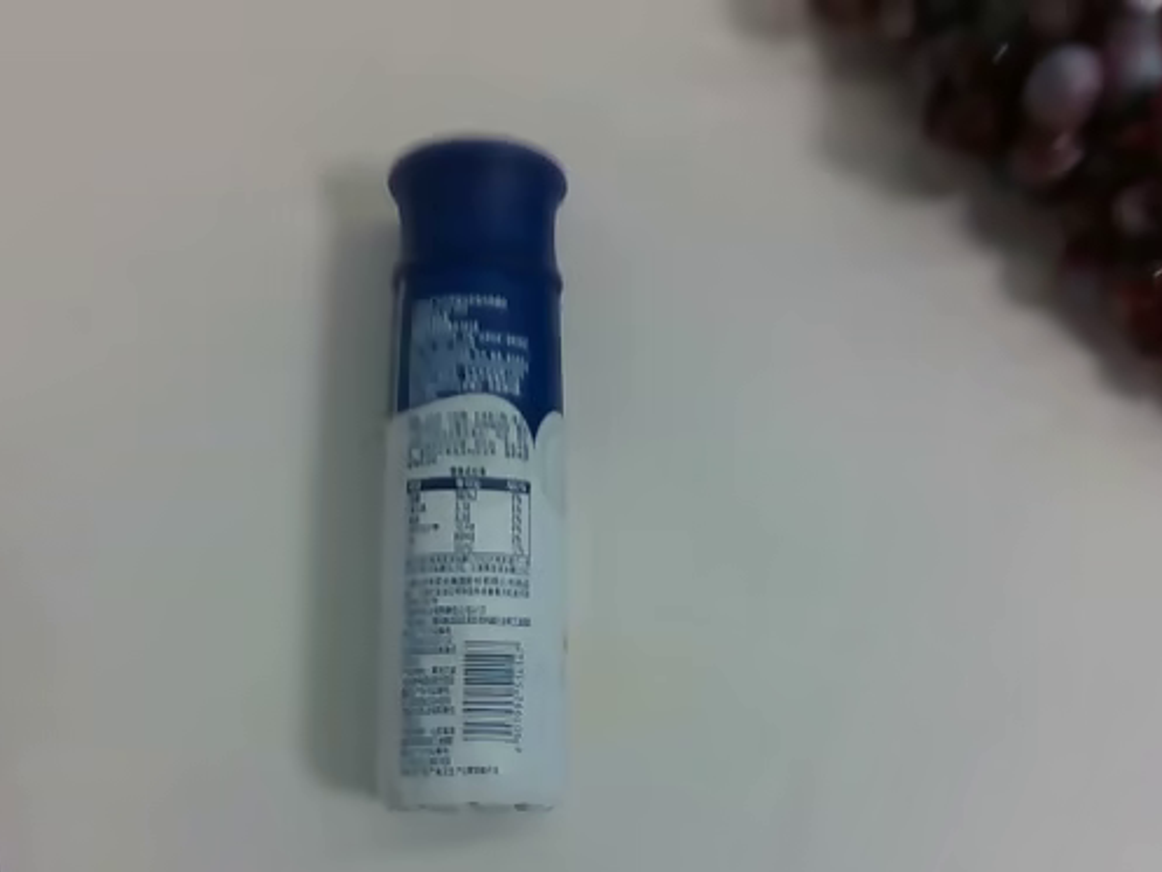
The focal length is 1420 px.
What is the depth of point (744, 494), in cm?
40.5
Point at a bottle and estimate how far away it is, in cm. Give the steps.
Position in the image: (473, 550)
Opposite edges: (472, 141), (472, 807)
Apparent span = 807 - 141 = 666 px
Real span ~ 16.8 cm
Distance from the camera = focal length * real span / apparent span = 1420 * 16.8 / 666 = 35.8 cm
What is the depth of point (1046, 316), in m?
0.415
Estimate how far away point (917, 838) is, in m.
0.393
